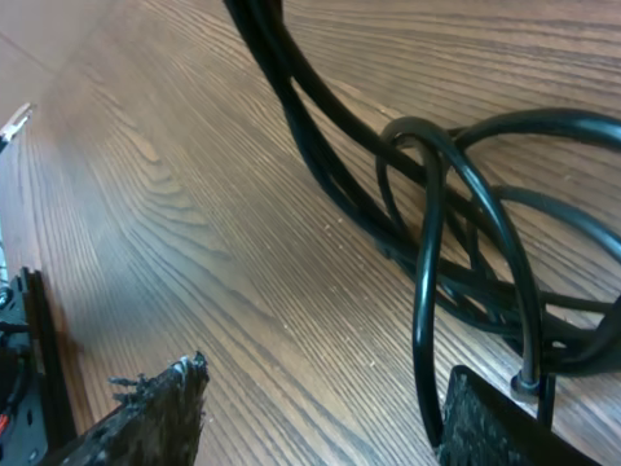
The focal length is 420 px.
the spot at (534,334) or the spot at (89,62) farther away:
the spot at (89,62)
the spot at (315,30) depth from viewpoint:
39 cm
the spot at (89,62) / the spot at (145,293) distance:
51 cm
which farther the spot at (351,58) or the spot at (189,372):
the spot at (351,58)
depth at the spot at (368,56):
33 cm
